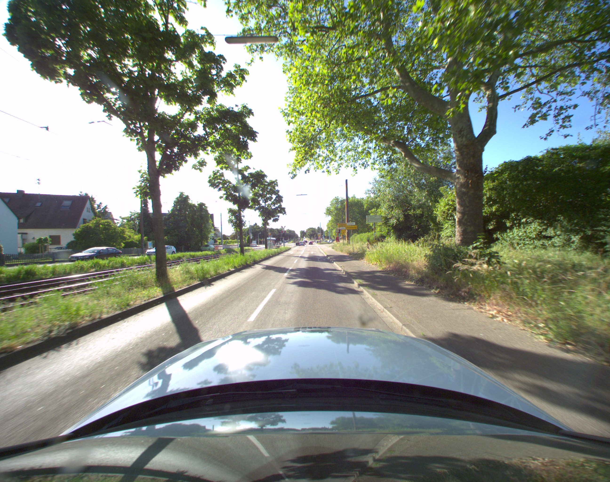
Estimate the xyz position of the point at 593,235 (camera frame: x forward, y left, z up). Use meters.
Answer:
(8.23, -10.24, 0.14)

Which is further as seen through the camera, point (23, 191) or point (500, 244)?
point (23, 191)

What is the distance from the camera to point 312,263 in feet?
51.0

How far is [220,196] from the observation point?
1694 centimetres

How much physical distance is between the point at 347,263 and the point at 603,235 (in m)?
9.95

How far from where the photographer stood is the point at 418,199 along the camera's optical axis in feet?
61.8

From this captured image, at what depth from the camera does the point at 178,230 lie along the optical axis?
43628 millimetres

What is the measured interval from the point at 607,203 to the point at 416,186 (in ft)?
36.8

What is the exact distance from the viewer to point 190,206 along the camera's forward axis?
49.7 metres

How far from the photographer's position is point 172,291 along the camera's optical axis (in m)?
6.77

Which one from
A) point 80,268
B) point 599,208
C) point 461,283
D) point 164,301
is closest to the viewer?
point 461,283

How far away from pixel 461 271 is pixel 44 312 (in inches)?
343

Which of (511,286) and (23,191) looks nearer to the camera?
(511,286)

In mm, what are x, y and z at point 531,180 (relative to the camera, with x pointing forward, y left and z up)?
(9103, -8852, 2343)

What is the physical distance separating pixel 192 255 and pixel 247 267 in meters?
14.6

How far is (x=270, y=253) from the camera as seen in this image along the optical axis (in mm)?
23624

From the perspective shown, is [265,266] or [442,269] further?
[265,266]

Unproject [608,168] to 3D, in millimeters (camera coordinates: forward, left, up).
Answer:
(8286, -10860, 2544)

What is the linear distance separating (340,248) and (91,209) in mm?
44557

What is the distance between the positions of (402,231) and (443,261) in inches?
812

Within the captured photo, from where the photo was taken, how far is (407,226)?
81.2 ft

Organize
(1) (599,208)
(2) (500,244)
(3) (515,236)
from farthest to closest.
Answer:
1. (2) (500,244)
2. (3) (515,236)
3. (1) (599,208)

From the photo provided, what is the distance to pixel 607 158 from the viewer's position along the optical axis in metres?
8.95
